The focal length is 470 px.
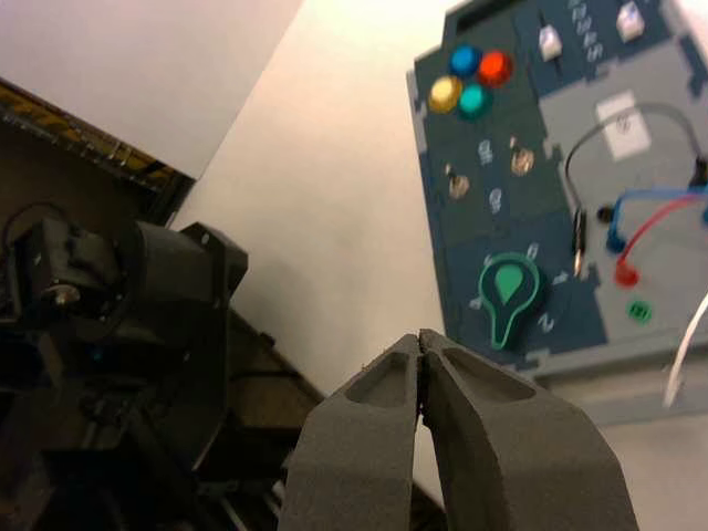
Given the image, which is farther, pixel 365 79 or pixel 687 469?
pixel 365 79

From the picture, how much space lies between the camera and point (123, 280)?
0.436 meters

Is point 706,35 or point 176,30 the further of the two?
point 176,30

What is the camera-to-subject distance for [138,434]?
1.642 feet

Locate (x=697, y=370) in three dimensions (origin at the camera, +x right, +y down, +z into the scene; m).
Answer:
(0.208, 0.063, 0.267)

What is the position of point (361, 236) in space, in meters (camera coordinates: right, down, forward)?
(0.009, -0.034, 0.549)

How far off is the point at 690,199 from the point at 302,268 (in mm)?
418

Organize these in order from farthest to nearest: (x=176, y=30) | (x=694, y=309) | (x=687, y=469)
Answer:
(x=176, y=30) → (x=687, y=469) → (x=694, y=309)

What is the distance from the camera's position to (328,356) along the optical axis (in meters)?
0.523

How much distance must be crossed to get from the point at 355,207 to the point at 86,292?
0.950ft

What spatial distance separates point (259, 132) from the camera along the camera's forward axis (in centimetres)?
74.0

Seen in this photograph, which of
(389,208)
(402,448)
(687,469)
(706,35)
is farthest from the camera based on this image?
(389,208)

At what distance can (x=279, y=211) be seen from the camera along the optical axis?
65.0 cm

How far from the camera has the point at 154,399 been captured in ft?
1.636

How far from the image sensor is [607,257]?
29.6 cm

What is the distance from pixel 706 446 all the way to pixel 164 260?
452 millimetres

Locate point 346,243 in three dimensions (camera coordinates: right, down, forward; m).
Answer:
(-0.007, -0.025, 0.558)

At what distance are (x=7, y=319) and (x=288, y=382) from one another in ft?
0.995

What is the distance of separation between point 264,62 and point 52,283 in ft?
1.826

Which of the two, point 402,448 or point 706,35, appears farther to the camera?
point 706,35

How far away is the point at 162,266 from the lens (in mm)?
436

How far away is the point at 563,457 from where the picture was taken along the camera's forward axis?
0.227 ft

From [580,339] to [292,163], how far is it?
481 mm
